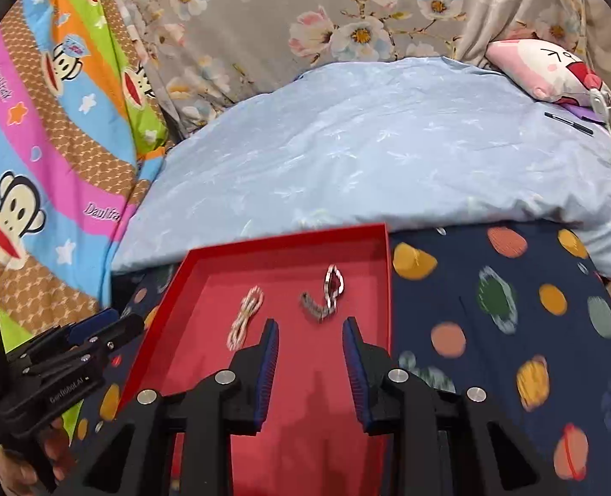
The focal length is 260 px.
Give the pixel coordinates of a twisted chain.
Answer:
(244, 314)

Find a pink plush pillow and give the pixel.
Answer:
(546, 69)

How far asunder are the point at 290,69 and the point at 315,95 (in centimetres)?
23.9

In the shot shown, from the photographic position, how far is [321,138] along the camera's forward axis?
0.463 meters

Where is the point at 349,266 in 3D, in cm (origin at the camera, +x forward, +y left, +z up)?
(27.3, -4.5, -1.9)

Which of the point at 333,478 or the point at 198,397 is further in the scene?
the point at 333,478

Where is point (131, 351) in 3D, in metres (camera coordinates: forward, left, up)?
(0.294, 0.248, -0.142)

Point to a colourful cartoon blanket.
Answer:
(45, 147)

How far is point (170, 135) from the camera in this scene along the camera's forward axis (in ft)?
2.885

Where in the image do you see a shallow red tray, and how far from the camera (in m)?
[159,313], 0.256 m

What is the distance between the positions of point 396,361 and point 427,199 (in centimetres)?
17.5

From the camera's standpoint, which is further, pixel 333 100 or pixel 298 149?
pixel 333 100

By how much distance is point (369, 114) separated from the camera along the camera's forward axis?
0.497 metres

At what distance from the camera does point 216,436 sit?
0.166 feet

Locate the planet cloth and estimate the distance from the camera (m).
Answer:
[500, 317], 0.177 m

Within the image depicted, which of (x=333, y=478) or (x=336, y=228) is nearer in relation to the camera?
(x=333, y=478)

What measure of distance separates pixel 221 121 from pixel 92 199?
0.526m

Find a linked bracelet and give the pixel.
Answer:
[328, 295]

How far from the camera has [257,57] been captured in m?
0.790

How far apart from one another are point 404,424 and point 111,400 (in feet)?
1.242

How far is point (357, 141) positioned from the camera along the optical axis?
413mm

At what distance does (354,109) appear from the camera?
1.804 feet

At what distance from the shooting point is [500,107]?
40.8 cm
